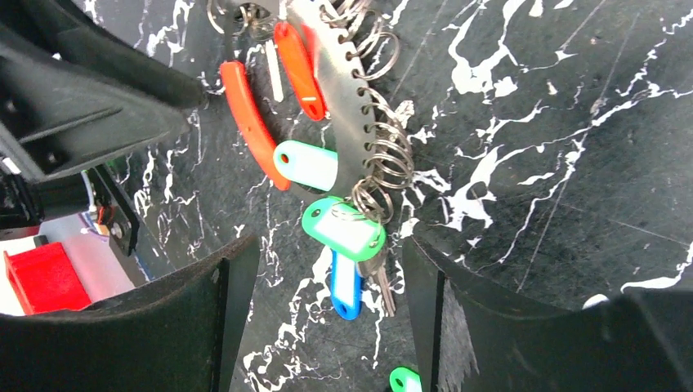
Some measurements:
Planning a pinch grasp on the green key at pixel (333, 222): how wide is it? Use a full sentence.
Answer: Width-wise, the green key at pixel (333, 222) comes in at 21 mm.
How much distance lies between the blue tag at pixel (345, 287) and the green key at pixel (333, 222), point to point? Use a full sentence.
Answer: Going straight from the blue tag at pixel (345, 287) to the green key at pixel (333, 222) covers 54 mm.
